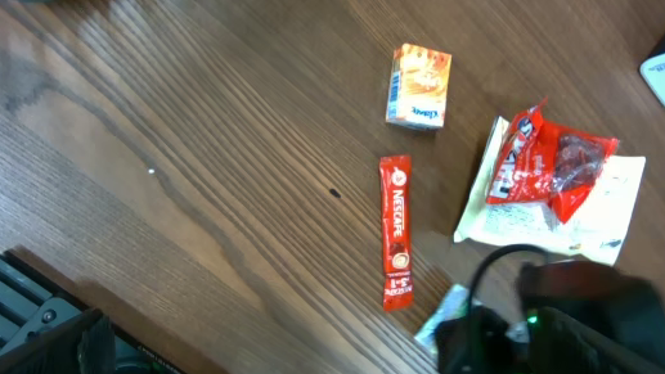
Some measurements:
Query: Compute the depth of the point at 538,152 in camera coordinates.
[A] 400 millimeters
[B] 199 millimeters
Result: [A]
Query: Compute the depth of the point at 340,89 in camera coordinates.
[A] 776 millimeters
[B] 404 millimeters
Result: [B]
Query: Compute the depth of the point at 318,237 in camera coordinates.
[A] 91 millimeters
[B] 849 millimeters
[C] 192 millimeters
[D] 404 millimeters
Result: [D]
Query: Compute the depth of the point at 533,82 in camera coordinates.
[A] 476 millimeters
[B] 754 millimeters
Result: [A]
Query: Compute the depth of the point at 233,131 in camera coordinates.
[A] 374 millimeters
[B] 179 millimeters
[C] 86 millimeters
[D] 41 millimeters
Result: [A]
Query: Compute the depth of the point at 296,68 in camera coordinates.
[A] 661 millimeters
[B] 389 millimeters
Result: [B]
